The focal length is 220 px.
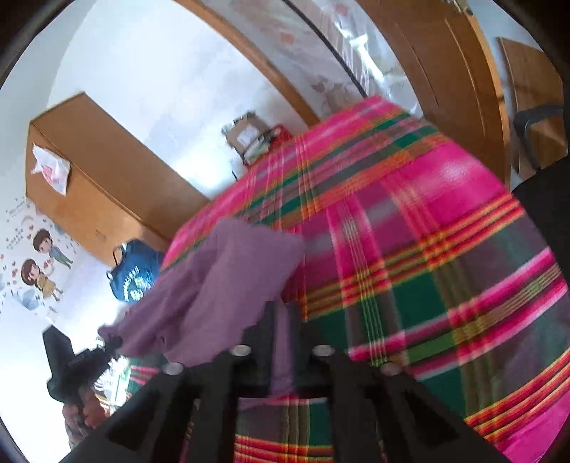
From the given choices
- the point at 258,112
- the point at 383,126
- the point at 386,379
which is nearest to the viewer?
the point at 386,379

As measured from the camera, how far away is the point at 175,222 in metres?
1.32

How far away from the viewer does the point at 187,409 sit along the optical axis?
2.26 inches

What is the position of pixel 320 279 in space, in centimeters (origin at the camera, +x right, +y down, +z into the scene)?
(3.6, 2.9, 20.7)

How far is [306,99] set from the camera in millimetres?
1281

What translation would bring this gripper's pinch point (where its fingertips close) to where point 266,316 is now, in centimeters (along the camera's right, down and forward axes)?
(-1.0, -0.2, -2.3)

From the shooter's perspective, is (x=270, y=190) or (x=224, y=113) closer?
(x=270, y=190)

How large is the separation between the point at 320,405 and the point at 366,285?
0.10 m

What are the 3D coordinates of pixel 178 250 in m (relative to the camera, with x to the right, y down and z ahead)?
(-0.306, 0.005, 0.591)

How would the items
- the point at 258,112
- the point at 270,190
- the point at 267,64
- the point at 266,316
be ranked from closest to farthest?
the point at 266,316, the point at 270,190, the point at 267,64, the point at 258,112

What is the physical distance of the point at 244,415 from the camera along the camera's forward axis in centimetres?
16.4

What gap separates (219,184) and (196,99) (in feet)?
2.23

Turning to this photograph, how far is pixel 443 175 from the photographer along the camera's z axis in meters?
0.17

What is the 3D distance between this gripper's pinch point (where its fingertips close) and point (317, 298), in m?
0.07

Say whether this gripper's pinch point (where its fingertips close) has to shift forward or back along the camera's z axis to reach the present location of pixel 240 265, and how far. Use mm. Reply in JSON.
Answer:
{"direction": "forward", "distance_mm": 77}

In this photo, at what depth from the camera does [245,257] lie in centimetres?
21.0

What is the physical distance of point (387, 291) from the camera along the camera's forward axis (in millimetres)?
153

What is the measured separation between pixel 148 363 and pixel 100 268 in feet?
5.43

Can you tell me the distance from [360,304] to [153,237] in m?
1.31

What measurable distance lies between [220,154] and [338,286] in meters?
1.46

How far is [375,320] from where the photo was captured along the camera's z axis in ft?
0.48

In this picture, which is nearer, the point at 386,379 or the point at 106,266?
the point at 386,379

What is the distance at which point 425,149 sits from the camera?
199 mm

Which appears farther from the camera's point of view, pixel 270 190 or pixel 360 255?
pixel 270 190

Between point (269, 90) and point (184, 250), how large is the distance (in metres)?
1.09

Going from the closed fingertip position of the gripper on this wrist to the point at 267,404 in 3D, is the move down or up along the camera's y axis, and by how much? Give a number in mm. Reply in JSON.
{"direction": "down", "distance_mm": 102}

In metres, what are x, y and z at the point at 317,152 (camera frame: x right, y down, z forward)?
(0.064, -0.177, 0.371)
